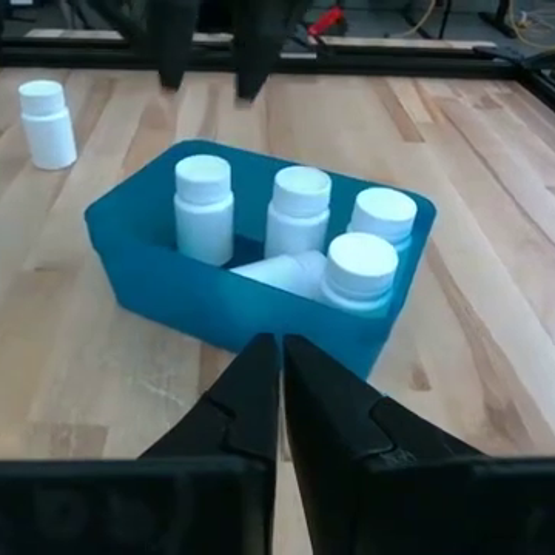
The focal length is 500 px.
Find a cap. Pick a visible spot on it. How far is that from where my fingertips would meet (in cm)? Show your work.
Where the fingertips would meet: pixel (290, 359), depth ≈ 10.9 cm
Cap: pixel (301, 191), depth ≈ 30.5 cm
Forward = object depth − fingertip depth = 30.5 − 10.9 = 19.6 cm
Right of the fingertips ≈ 2.6 cm
Down from the fingertips ≈ -6.8 cm
Distance = √(forward² + right² + down²) = √(19.6² + 2.6² + (-6.8)²) = 20.9 cm
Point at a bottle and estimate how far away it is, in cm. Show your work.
Pixel: (202, 199)
Opposite edges: (174, 209), (233, 209)
Apparent span = 233 − 174 = 59 px
True span ≈ 3.8 cm
Depth = focal length × true span / apparent span = 500 × 3.8 / 59 = 32.2 cm
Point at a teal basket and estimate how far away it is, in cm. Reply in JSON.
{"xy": [185, 293], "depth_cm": 28.2}
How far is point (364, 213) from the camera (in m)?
0.291
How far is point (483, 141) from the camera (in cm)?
53.5
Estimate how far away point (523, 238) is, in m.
0.400
